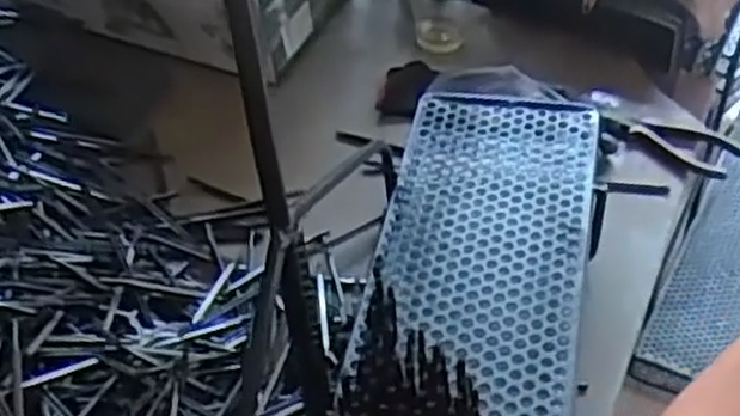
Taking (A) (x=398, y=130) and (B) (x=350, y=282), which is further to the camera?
(A) (x=398, y=130)

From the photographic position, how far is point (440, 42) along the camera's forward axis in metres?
0.906

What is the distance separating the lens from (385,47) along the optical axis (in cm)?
91.9

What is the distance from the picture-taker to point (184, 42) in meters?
0.911

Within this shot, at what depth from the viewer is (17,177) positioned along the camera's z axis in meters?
0.718

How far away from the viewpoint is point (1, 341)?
577 mm

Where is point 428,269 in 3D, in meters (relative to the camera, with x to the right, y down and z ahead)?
(0.040, 0.042, 0.616)

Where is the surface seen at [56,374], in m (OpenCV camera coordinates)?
(-0.188, 0.103, 0.579)

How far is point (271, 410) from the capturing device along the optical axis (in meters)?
0.592

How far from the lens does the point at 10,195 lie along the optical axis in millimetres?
690

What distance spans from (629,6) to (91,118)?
1.648ft

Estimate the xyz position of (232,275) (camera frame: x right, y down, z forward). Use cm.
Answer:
(-10.4, 5.3, 72.3)

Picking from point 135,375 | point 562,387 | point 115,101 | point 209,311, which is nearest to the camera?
point 562,387

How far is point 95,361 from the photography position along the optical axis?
59.4 centimetres

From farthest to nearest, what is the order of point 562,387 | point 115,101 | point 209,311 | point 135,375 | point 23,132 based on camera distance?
point 115,101 → point 23,132 → point 209,311 → point 135,375 → point 562,387

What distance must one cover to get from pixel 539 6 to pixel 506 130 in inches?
8.80

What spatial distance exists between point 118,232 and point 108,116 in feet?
0.521

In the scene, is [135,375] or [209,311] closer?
[135,375]

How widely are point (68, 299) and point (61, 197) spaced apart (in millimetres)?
123

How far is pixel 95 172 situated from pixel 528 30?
41.8 centimetres

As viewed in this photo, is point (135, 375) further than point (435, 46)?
No

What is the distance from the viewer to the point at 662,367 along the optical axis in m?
1.201

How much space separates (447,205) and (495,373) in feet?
0.504
